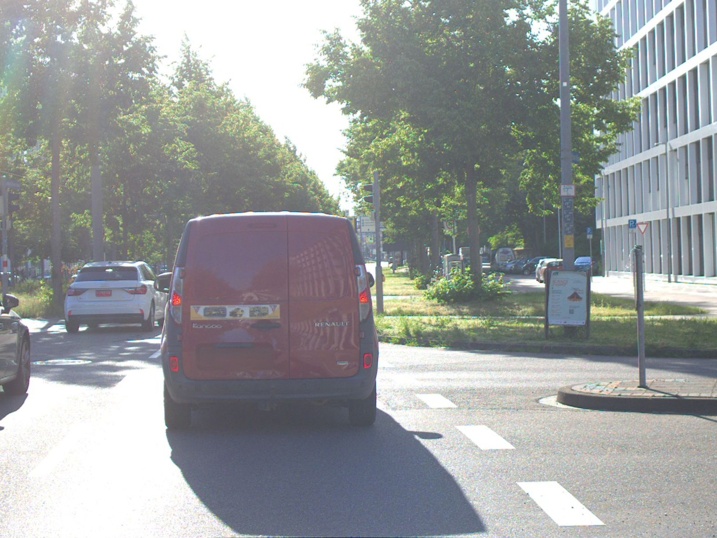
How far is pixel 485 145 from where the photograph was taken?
37555 mm

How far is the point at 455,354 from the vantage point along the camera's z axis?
74.0ft

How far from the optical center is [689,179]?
78.7m

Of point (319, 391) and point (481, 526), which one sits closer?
point (481, 526)

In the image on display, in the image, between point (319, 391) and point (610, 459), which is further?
point (319, 391)

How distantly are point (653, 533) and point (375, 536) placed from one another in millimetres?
1472

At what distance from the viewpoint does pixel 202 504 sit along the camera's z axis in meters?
9.03

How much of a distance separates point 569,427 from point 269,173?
6753 centimetres

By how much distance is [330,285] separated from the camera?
38.5 ft

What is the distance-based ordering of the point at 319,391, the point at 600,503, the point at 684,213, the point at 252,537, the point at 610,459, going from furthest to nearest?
the point at 684,213, the point at 319,391, the point at 610,459, the point at 600,503, the point at 252,537

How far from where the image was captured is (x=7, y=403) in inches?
588

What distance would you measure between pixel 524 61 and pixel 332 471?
90.5 feet

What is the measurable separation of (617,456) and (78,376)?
905cm

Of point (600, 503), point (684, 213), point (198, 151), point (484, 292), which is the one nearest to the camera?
point (600, 503)

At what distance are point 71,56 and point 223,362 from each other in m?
29.0

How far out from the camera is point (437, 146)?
42501 millimetres

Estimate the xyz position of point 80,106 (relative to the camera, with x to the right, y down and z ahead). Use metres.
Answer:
(-7.16, -4.18, 39.50)

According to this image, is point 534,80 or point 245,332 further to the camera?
point 534,80

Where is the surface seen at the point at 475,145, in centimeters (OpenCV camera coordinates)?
(284, -296, 3718)

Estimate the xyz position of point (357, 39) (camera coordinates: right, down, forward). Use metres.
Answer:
(-0.02, -6.04, 40.76)

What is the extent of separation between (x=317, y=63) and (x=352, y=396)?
2983 cm

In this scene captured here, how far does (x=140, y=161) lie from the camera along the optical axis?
42.6 metres

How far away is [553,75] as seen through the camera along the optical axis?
37.3 meters
